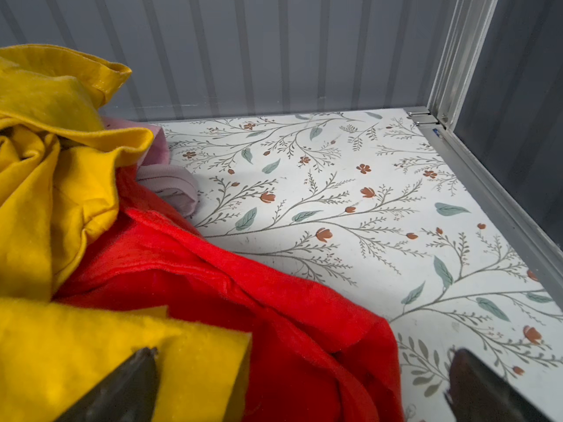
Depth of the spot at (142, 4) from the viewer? In camera coordinates, the spot at (142, 4) has a depth of 37.3 cm.
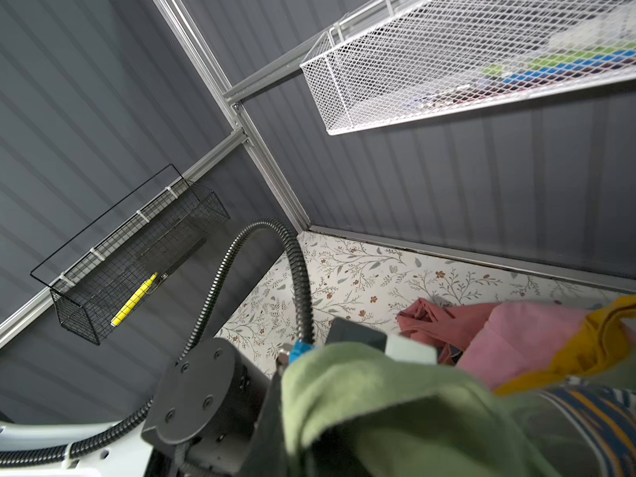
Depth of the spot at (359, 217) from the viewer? In camera coordinates, the spot at (359, 217) has a depth of 76.8 cm.
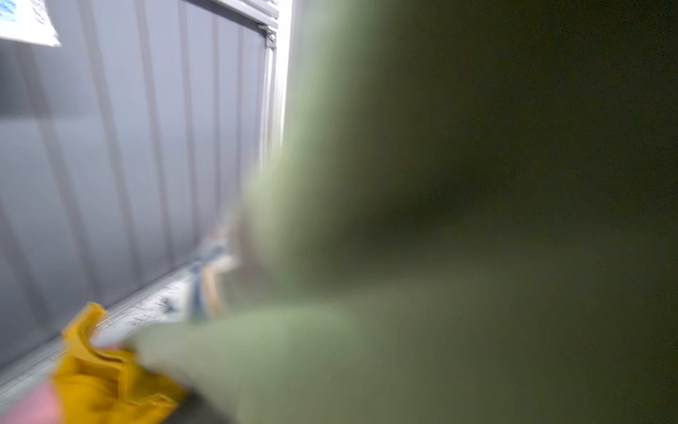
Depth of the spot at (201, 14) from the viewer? In camera coordinates, the spot at (201, 14) has a depth of 37.1 cm.
